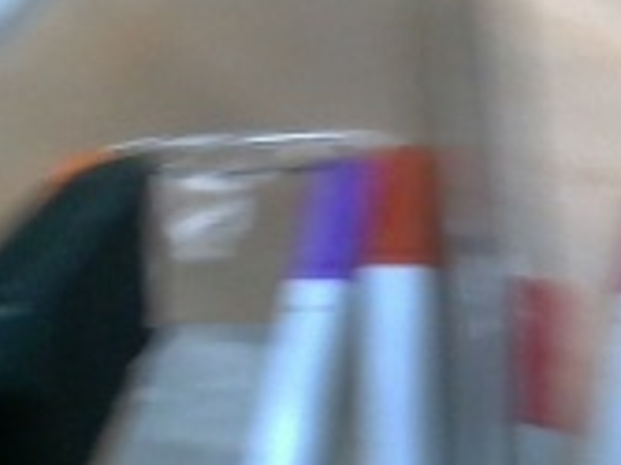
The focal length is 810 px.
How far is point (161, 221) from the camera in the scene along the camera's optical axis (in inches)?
11.65

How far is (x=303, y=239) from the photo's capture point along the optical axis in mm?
285

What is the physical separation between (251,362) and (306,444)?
0.133 feet

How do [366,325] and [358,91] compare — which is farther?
[358,91]

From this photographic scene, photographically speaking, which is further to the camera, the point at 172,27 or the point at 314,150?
the point at 172,27

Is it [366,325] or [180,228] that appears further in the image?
[180,228]

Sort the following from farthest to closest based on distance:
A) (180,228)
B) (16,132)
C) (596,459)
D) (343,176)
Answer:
(16,132) → (180,228) → (343,176) → (596,459)

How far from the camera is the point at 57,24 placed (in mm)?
346

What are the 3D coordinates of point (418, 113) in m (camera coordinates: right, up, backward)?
(0.041, 0.045, -0.302)

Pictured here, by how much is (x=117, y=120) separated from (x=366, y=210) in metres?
0.11

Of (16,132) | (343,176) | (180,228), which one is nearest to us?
(343,176)

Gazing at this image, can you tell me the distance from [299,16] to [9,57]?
124 mm

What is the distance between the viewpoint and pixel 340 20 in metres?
0.33

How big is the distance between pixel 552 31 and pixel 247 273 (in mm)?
152

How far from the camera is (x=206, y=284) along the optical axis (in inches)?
11.12

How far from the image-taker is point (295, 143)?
30.3 centimetres

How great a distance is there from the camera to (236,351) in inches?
10.67

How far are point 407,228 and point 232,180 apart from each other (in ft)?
0.24

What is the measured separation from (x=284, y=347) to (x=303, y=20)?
147 mm

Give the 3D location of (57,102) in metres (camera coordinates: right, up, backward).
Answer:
(-0.101, 0.053, -0.327)

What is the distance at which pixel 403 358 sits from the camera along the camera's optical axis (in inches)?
9.59

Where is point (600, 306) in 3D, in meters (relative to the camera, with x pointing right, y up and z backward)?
(0.094, -0.024, -0.260)

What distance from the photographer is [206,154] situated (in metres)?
0.31
